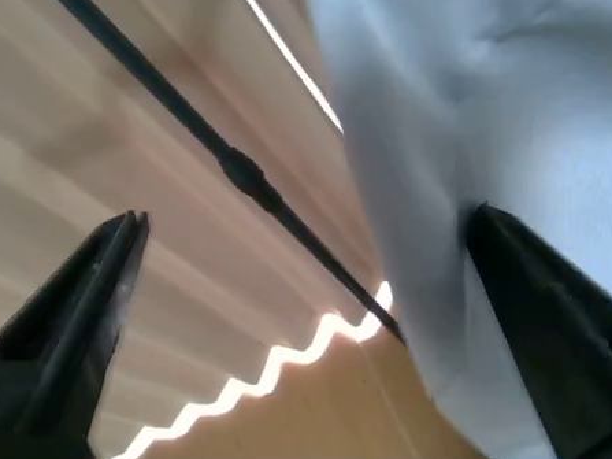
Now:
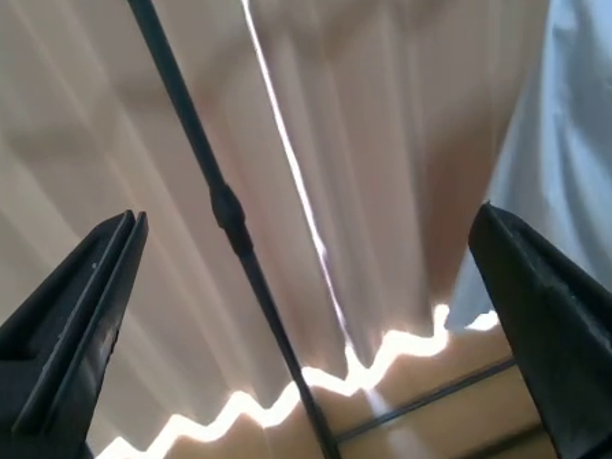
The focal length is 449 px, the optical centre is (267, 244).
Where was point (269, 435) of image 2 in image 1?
[365, 354]
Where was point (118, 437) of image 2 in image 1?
[228, 381]
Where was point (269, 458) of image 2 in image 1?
[369, 375]
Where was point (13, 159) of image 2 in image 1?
[46, 170]
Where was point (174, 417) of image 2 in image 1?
[273, 355]
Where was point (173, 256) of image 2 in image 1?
[222, 216]
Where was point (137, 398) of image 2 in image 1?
[234, 346]
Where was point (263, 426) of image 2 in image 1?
[358, 347]
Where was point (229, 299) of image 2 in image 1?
[289, 241]
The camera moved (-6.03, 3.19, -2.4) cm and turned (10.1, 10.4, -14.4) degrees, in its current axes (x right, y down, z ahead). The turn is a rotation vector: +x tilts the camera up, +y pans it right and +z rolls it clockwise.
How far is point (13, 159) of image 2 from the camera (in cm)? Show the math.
Same point in image 1: (46, 170)
Lens distortion: small
With the camera's turn undone = (46, 170) rotated by (-10.1, -10.4, 14.4) degrees = (-39, 178)
Shift in x = -39 - 13 = -52 px
Pixels from centre = -39 - 267 = -306 px
Depth = (focal length * move right - pixels from centre * move ahead) / shift = (449 * (-6.03) - (-306) * (-2.4)) / (-52) = (-2707.47 - 734.4) / (-52) = -3441.87 / (-52) = 66.2 cm
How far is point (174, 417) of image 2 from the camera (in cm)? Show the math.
Same point in image 1: (273, 355)
Lens distortion: small
With the camera's turn undone = (273, 355) rotated by (-10.1, -10.4, 14.4) degrees = (148, 433)
Shift in x = 148 - 174 = -26 px
Pixels from centre = 148 - 267 = -119 px
Depth = (focal length * move right - pixels from centre * move ahead) / shift = (449 * (-6.03) - (-119) * (-2.4)) / (-26) = (-2707.47 - 285.6) / (-26) = -2993.07 / (-26) = 115.1 cm
